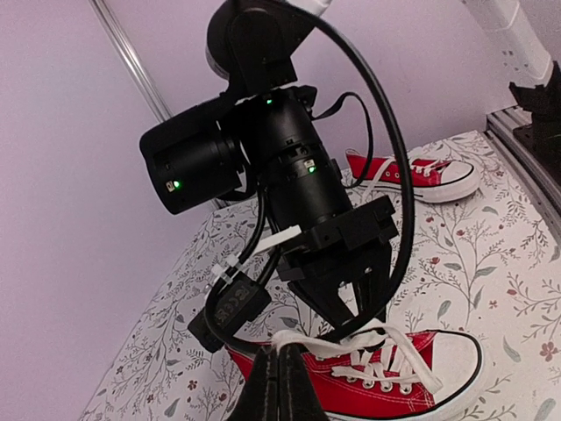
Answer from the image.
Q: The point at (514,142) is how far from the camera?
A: 42 cm
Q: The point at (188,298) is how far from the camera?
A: 52 cm
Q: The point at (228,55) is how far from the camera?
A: 17 cm
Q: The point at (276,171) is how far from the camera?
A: 20 cm
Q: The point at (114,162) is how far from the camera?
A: 59 cm
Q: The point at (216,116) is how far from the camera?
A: 19 cm
